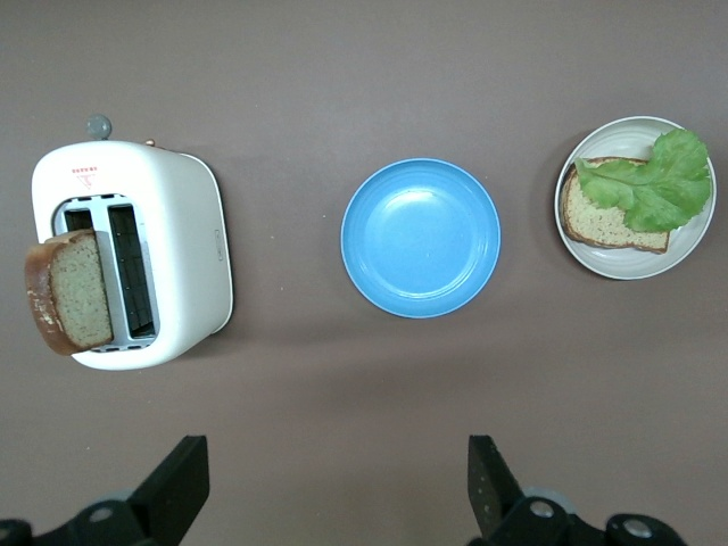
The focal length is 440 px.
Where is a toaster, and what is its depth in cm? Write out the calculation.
Location: (150, 201)
Edges: (118, 141), (150, 365)
Size in the image = √((150 - 118)² + (365 - 141)²) = 226 px
Physical size ≈ 21.5 cm
Distance = focal length × physical size / size in the image = 440 × 21.5 / 226 = 41.9 cm
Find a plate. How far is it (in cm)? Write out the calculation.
Location: (421, 226)
Edges: (420, 158), (420, 317)
Size in the image = 317 - 158 = 159 px
Physical size ≈ 19.9 cm
Distance = focal length × physical size / size in the image = 440 × 19.9 / 159 = 55.1 cm
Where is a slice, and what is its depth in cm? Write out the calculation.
Location: (64, 278)
Edges: (56, 236), (77, 351)
Size in the image = √((77 - 56)² + (351 - 236)²) = 117 px
Physical size ≈ 10.1 cm
Distance = focal length × physical size / size in the image = 440 × 10.1 / 117 = 38.0 cm
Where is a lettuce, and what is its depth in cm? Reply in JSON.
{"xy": [661, 192], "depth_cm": 53.6}
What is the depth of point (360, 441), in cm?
61.3
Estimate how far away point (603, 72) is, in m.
0.541
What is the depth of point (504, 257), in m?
0.575
